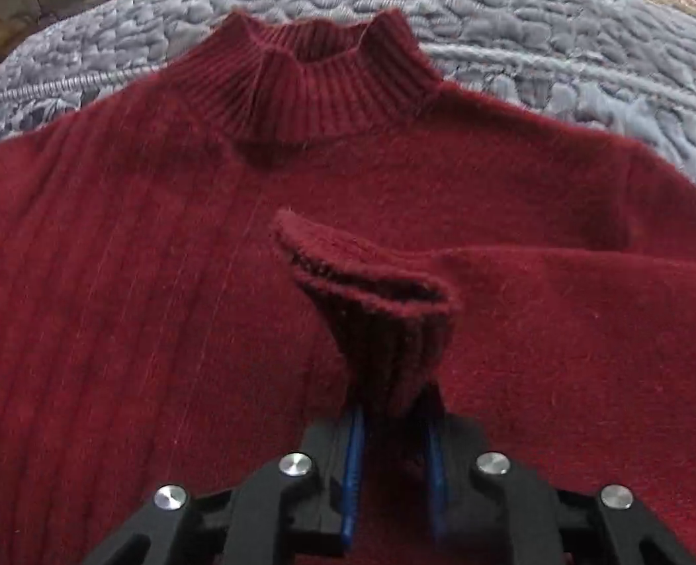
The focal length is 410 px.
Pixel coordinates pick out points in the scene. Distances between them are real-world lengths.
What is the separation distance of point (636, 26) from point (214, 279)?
10.63 inches

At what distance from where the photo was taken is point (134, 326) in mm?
152

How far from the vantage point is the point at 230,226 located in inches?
6.40

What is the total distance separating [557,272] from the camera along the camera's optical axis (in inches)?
5.37

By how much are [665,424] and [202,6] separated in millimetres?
352

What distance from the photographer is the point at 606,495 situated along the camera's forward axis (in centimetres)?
6.3

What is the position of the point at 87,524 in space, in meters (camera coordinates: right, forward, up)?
(-0.107, 0.115, -0.093)

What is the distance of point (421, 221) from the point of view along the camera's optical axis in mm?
152

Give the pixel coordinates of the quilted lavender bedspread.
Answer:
(621,55)

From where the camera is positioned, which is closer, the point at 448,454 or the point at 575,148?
the point at 448,454

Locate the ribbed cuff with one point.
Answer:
(376, 293)

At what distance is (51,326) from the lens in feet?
0.51

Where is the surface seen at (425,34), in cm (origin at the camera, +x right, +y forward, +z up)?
(3.7, 18.1, 12.9)

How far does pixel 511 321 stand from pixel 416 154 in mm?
79

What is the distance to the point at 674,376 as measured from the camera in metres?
0.11

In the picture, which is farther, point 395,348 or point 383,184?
point 383,184

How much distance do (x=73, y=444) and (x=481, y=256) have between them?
0.591 feet

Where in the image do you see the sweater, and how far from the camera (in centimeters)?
(138, 319), 15.2 centimeters

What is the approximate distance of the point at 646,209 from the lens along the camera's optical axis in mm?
137

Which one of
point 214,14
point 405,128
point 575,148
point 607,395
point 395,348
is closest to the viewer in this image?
point 395,348
